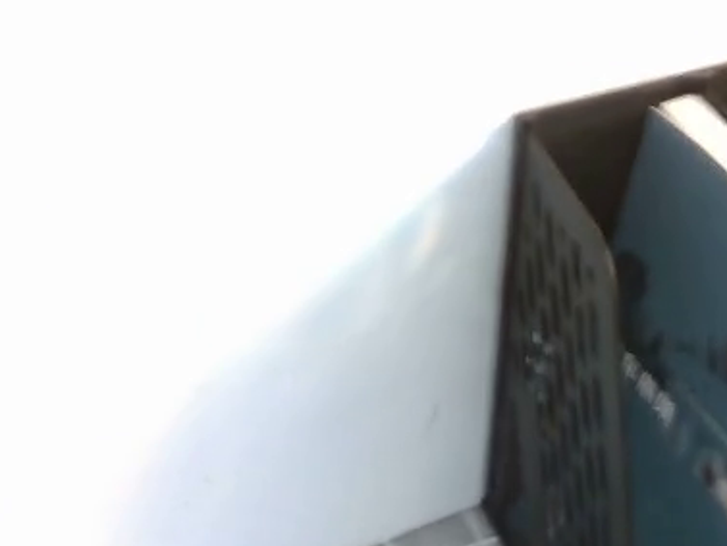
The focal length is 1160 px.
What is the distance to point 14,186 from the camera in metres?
0.41

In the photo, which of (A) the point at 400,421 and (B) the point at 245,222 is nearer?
(B) the point at 245,222

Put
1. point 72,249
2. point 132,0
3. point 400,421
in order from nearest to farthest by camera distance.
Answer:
point 132,0
point 72,249
point 400,421

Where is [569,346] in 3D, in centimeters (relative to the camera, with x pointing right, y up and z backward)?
(8.5, -3.0, -47.9)

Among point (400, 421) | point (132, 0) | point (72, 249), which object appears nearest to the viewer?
point (132, 0)

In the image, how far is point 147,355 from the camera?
1.621 ft

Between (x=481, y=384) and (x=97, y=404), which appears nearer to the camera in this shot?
(x=97, y=404)

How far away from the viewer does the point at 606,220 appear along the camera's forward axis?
0.51 m

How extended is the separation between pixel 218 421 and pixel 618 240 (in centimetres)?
20.0

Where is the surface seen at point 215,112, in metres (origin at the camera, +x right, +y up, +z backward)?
(-0.054, 0.058, -0.422)

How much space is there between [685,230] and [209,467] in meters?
0.25

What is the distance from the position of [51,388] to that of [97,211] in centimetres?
9.4

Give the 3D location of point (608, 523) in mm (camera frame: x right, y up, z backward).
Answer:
(104, -106, -493)

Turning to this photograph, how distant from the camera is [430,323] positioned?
55.4 centimetres

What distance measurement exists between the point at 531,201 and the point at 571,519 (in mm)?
156

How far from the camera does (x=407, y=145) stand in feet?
1.54

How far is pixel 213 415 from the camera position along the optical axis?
0.54m

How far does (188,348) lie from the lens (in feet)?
1.65

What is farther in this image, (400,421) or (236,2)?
(400,421)

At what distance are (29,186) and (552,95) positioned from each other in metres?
0.21

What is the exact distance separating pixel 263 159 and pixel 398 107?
0.06 metres

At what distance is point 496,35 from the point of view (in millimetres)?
447

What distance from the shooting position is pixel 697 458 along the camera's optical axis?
1.605ft
